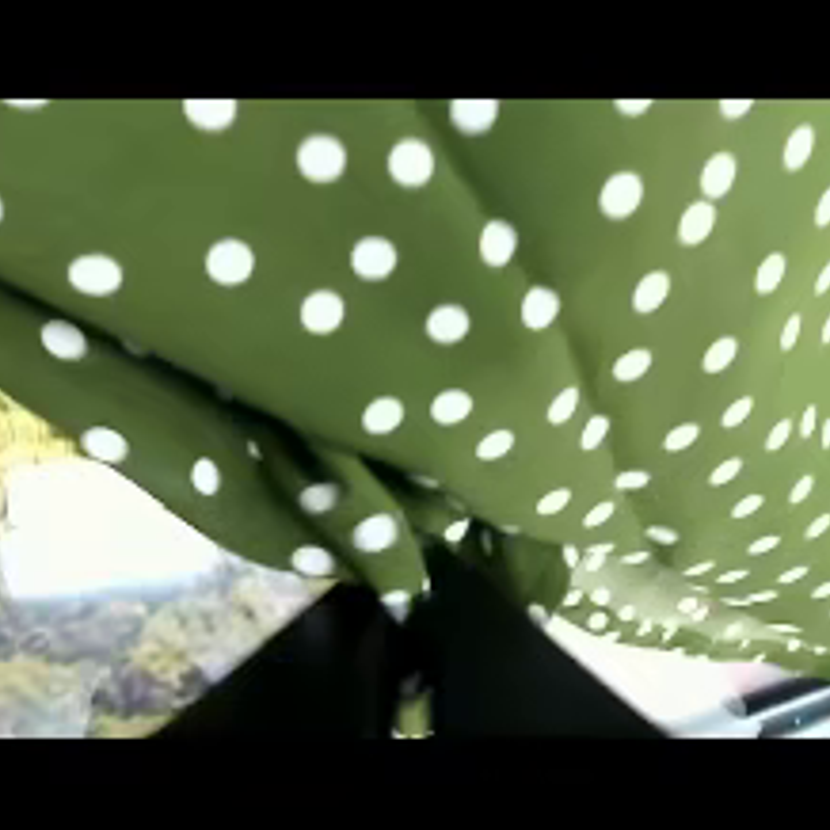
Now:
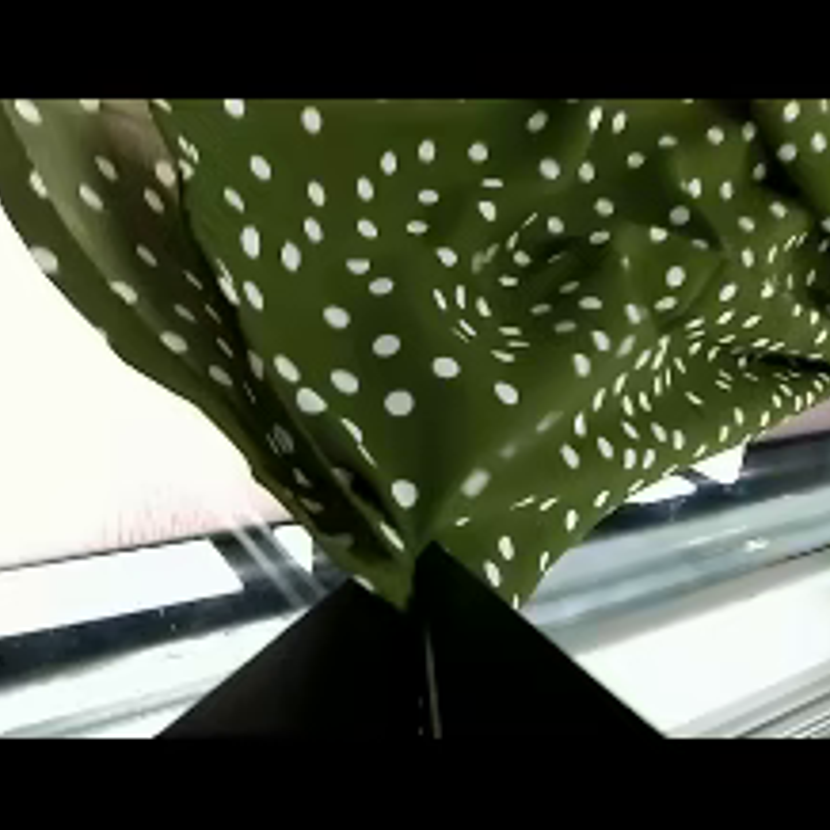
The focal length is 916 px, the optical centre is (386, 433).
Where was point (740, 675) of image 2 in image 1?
out of view
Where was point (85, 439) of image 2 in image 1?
out of view
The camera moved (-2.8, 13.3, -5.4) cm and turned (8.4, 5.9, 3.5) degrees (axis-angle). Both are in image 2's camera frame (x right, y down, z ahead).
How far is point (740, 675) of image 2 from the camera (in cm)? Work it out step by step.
In image 1: out of view, so can't triangulate
Depth ~ 41.9 cm
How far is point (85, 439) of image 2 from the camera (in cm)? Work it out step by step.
In image 1: out of view, so can't triangulate
Depth ~ 20.9 cm
